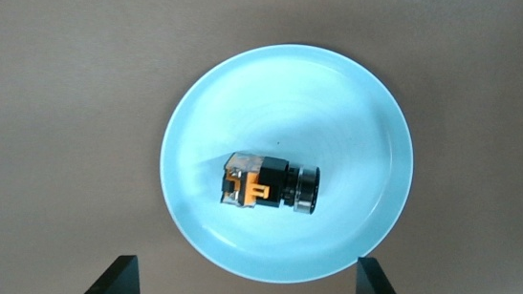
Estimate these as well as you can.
Input: can you tell me if the light blue plate at pixel <344, 115> is down or up from the orange switch at pixel <271, 186> in the picture?
(A) up
(B) down
Output: A
Input: Does the light blue plate at pixel <344, 115> have to move left or right to be centred horizontally in the picture?
(A) left
(B) right
Output: A
Input: To widen the gripper's gap from the orange switch at pixel <271, 186>, is a move to the left or to the right needed?
(A) left
(B) right
Output: A
